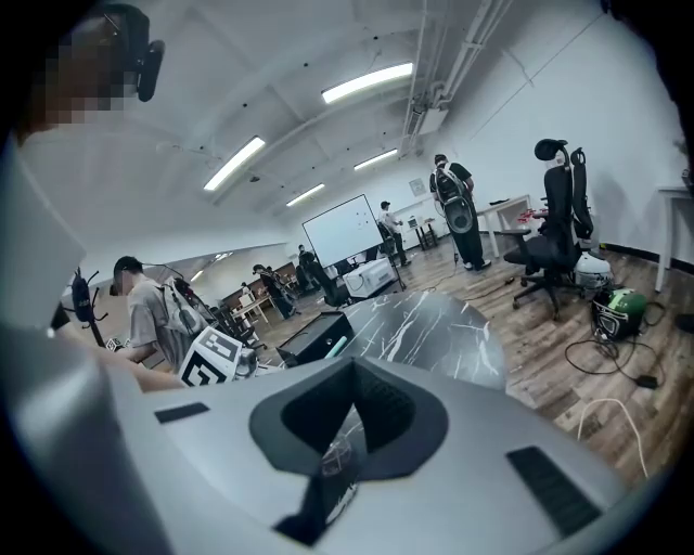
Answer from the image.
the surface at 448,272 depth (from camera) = 2.5 metres.
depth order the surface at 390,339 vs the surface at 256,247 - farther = The surface at 256,247.
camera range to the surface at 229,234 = 3.4 metres.
